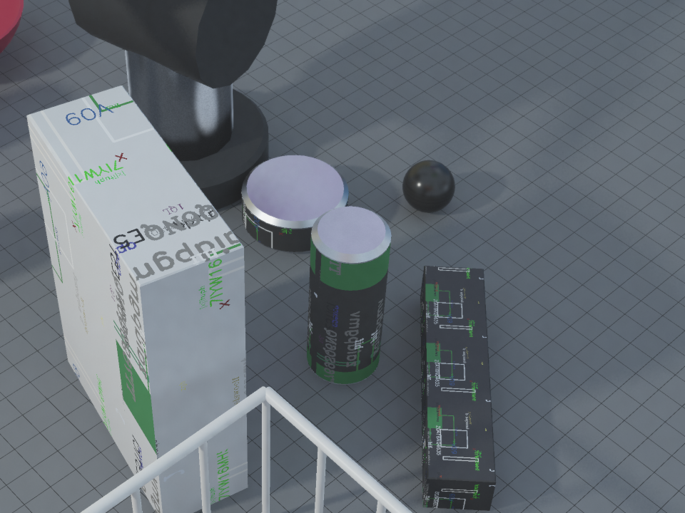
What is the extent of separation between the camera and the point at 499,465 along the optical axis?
0.89 meters

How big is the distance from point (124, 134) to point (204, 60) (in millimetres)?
189

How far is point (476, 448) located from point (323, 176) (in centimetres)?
28.2

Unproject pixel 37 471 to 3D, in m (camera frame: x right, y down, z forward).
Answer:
(-0.205, 0.145, 0.874)

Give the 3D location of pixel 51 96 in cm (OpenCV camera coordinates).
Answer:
(-25.7, -14.2, 115.0)

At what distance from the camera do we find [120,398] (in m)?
0.83

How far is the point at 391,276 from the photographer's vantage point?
3.328ft

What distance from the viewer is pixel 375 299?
2.880ft

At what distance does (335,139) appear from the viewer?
44.32 inches

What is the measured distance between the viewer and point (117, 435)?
34.52 inches

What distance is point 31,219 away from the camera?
1.04 meters

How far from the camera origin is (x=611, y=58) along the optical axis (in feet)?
4.01

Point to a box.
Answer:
(145,292)

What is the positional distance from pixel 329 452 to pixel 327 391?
206 mm

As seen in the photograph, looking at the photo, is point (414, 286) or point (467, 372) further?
point (414, 286)

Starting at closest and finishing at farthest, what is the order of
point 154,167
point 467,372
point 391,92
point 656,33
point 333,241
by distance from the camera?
point 154,167 < point 333,241 < point 467,372 < point 391,92 < point 656,33

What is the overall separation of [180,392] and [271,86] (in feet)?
1.55

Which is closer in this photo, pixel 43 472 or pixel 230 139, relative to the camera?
pixel 43 472
